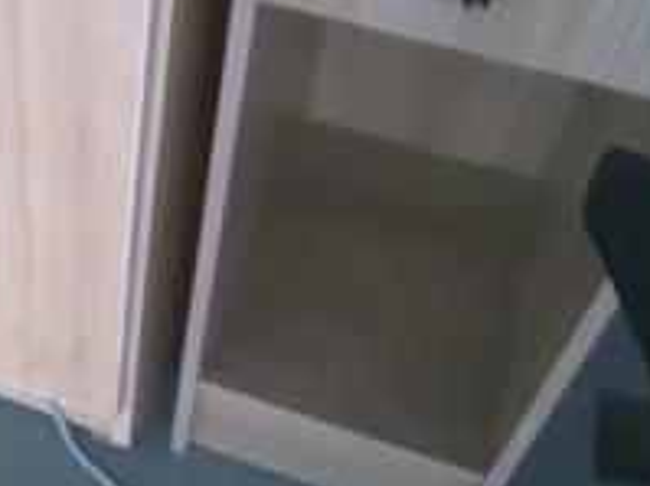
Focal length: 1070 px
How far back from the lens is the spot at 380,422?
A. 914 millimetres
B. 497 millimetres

A

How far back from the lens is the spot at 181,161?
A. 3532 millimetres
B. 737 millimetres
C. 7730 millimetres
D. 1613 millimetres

B

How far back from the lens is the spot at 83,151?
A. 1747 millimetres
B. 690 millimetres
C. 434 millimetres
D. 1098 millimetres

B

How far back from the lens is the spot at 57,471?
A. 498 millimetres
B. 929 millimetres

B

